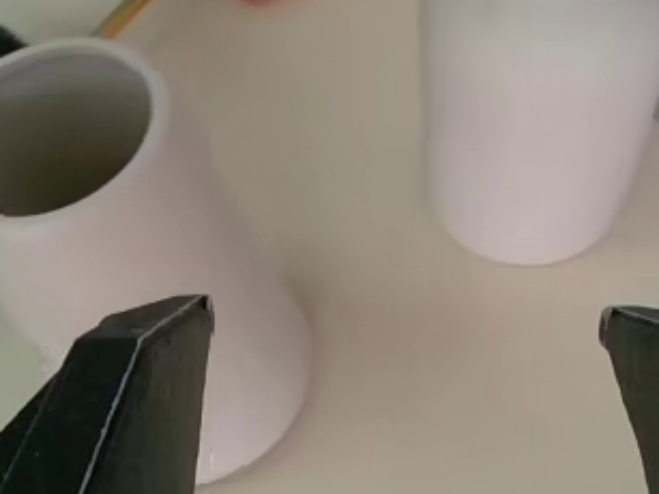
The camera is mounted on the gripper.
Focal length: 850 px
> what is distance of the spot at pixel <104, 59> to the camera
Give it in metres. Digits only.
0.205
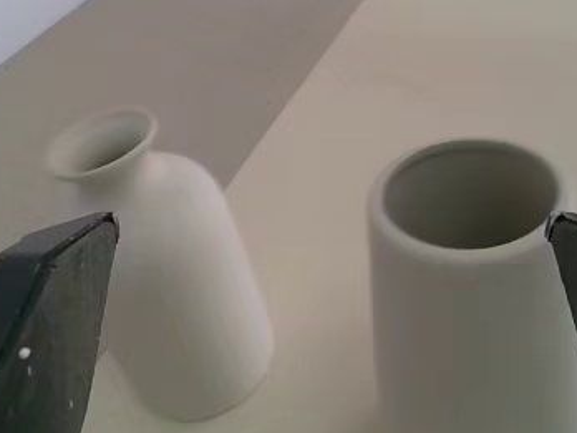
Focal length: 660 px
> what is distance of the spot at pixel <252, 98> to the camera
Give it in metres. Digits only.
0.538
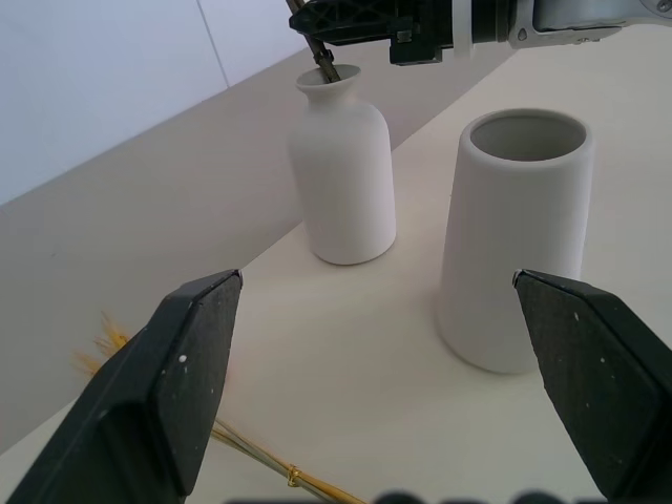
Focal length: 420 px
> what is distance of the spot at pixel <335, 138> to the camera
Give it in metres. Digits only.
0.268
